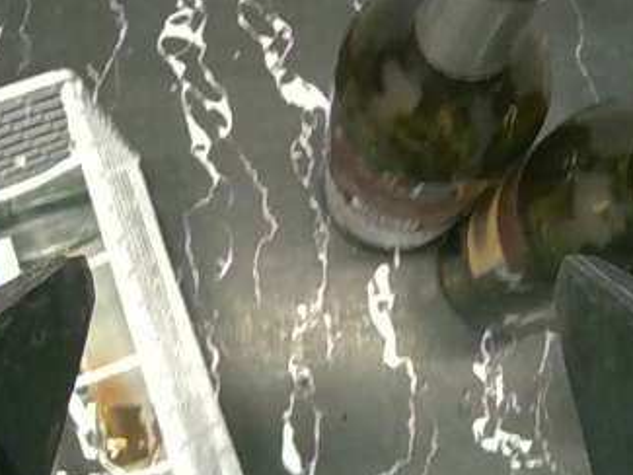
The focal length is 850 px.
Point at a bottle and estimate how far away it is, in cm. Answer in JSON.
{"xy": [443, 67], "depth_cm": 24.1}
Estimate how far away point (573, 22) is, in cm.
48.8
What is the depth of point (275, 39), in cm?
47.9
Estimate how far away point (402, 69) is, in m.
0.257
